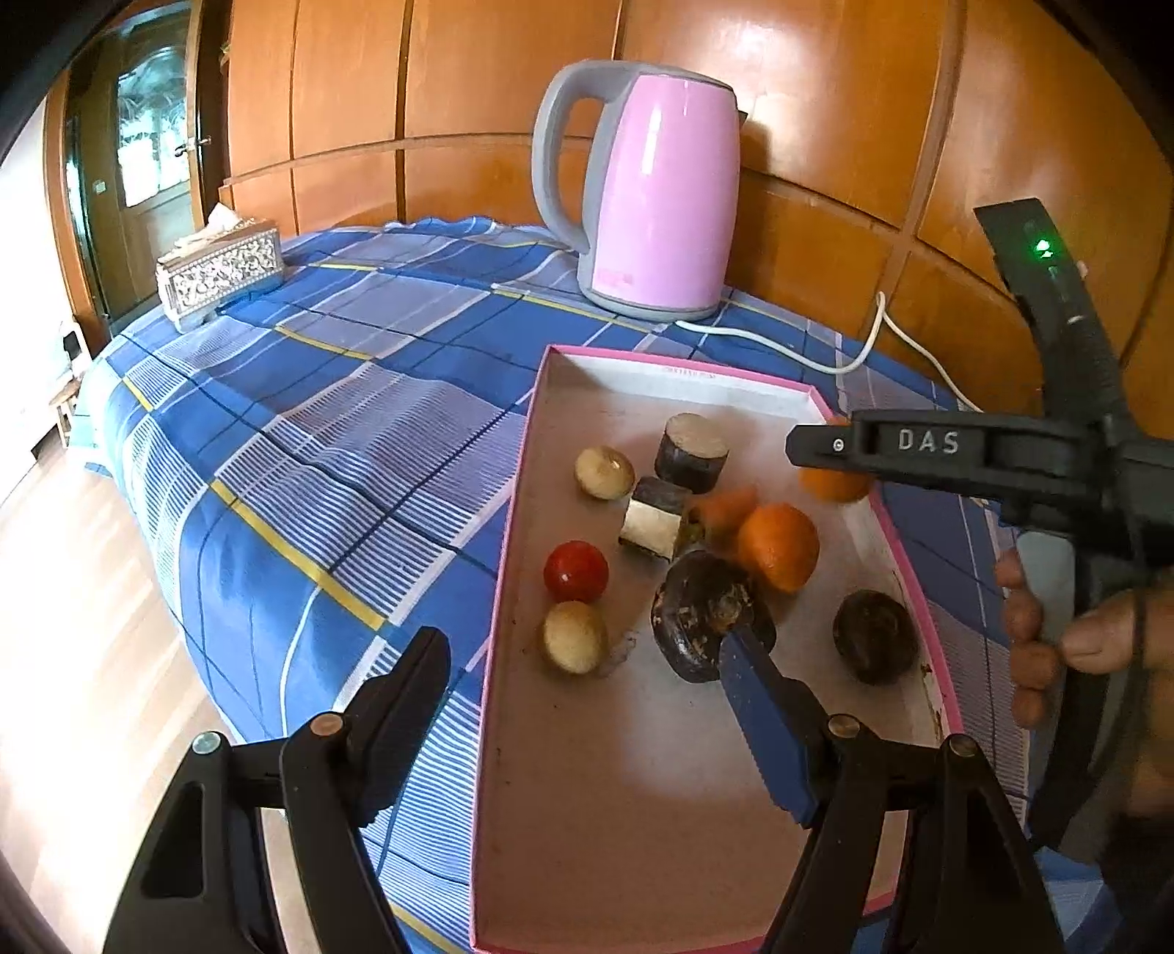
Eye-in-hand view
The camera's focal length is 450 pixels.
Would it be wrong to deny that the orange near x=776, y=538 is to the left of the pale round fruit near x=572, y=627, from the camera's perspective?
no
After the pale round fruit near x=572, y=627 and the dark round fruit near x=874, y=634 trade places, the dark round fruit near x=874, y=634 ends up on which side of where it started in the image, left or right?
left
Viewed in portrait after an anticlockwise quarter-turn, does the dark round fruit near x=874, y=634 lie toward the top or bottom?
top
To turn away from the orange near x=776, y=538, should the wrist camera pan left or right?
left
